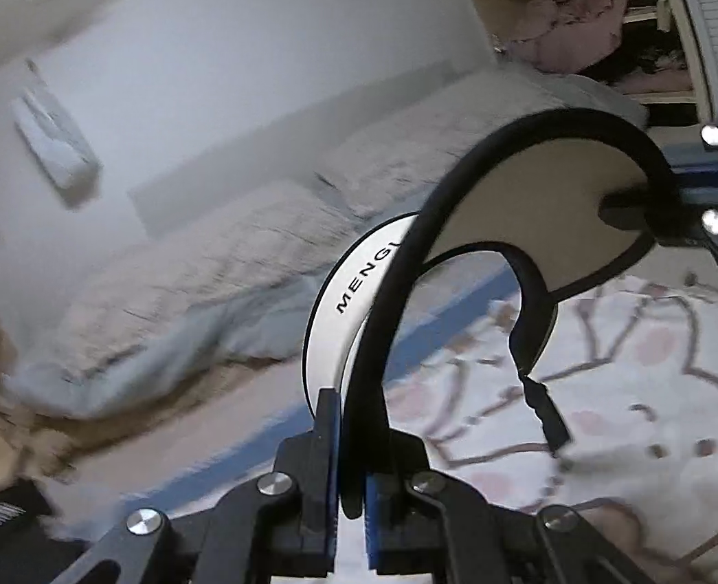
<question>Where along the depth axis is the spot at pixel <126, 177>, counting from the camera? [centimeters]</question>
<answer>I'd say 101.9cm.</answer>
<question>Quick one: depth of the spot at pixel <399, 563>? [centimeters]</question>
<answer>Estimated at 7.1cm.</answer>
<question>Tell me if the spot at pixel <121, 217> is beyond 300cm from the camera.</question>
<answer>nope</answer>
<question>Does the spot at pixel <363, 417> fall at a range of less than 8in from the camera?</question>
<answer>yep</answer>
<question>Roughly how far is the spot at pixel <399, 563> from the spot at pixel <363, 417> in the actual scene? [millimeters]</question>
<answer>The distance is about 37mm.</answer>
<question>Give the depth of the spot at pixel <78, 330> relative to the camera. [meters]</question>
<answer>Maybe 0.707m.</answer>
